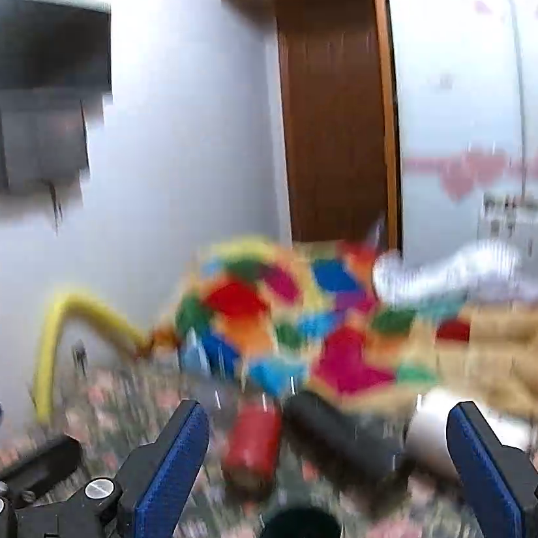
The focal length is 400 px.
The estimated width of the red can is 0.060 meters.
